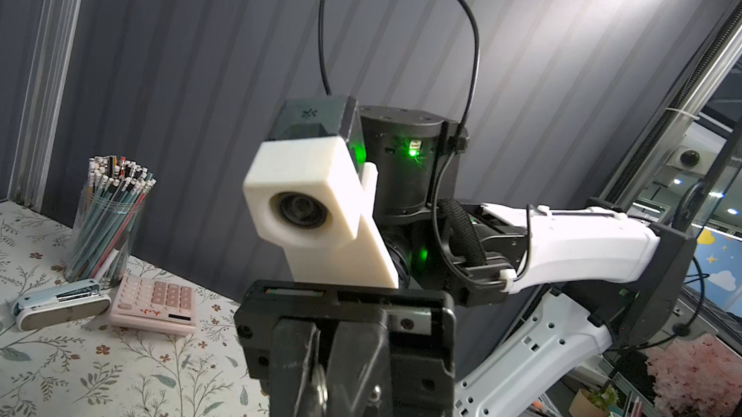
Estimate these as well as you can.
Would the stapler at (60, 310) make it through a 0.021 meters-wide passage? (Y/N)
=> N
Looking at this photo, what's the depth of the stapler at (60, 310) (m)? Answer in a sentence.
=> The stapler at (60, 310) is at a depth of 0.45 meters.
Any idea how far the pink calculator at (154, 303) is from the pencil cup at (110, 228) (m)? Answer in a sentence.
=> The segment joining the pink calculator at (154, 303) and the pencil cup at (110, 228) has a length of 0.13 meters.
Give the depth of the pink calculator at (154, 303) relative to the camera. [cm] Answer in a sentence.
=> The range from the camera to the pink calculator at (154, 303) is 53 centimeters.
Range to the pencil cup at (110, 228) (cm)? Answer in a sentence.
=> From the viewpoint of this photo, the pencil cup at (110, 228) is 51 centimeters away.
